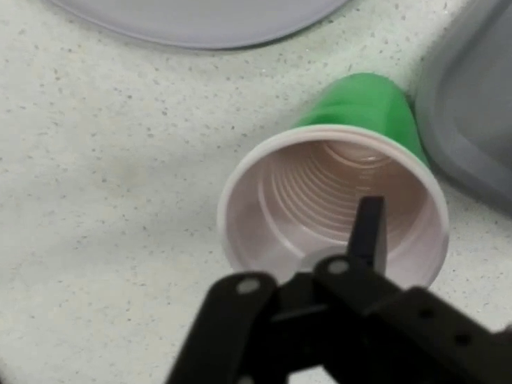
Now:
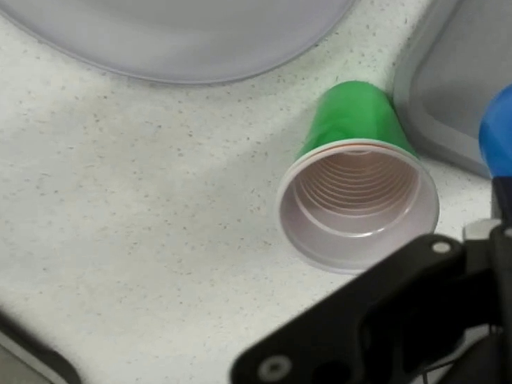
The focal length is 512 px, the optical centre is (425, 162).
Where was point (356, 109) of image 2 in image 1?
[365, 100]
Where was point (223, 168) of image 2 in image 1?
[198, 160]
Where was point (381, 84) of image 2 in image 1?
[402, 82]
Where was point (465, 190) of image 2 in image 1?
[489, 234]
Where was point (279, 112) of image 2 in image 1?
[274, 99]
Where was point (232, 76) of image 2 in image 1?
[221, 43]
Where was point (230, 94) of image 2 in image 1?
[219, 68]
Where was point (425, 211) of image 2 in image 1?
[427, 250]
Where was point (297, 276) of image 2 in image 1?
hidden
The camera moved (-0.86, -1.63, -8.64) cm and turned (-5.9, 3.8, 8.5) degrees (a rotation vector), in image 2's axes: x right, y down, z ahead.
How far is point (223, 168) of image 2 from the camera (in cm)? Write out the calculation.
Same point in image 1: (198, 160)
Lens distortion: small
Without the rotation = (198, 160) rotated by (5.9, -3.8, -8.5) degrees = (154, 144)
Shift in x = 154 - 223 = -69 px
Pixels from centre = 154 - 425 = -271 px
Depth = (focal length * move right - pixels from centre * move ahead) / shift = (512 * (-0.86) - (-271) * (-8.64)) / (-69) = (-440.32 - 2341.44) / (-69) = -2781.76 / (-69) = 40.3 cm
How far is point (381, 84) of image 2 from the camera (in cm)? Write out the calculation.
Same point in image 1: (402, 82)
Lens distortion: small
Without the rotation = (402, 82) rotated by (5.9, -3.8, -8.5) degrees = (351, 33)
Shift in y = 33 - 84 = -51 px
Pixels from centre = 33 - 162 = -129 px
Depth = (focal length * move down - pixels from centre * move ahead) / shift = (512 * (-1.63) - (-129) * (-8.64)) / (-51) = (-834.56 - 1114.56) / (-51) = -1949.12 / (-51) = 38.2 cm
